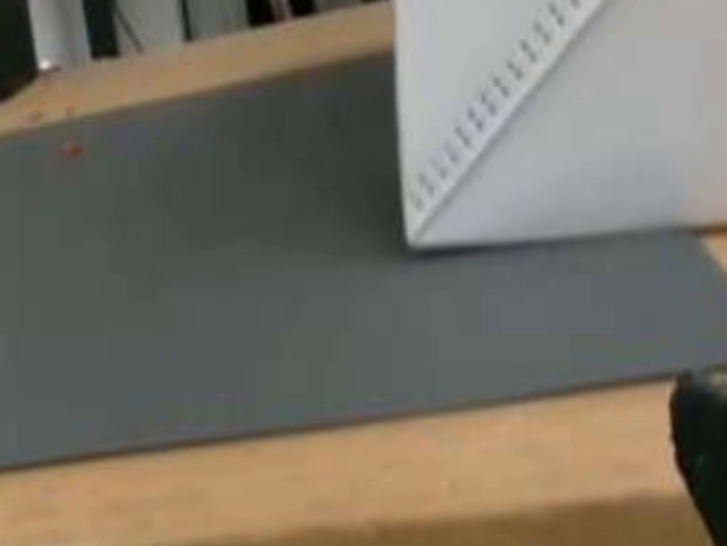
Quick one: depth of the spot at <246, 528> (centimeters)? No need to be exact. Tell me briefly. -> Measured from the camera, the spot at <246, 528> is 18 cm away.
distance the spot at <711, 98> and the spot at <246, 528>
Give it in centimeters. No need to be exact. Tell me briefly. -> From the spot at <711, 98> to the spot at <246, 528> it is 16 cm.
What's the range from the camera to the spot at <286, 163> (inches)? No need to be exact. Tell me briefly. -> Relative to the camera, the spot at <286, 163> sits at a depth of 16 in.
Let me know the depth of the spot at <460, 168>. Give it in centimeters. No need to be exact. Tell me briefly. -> From the viewpoint of this photo, the spot at <460, 168> is 27 cm away.
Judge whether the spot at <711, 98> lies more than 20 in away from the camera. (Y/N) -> N
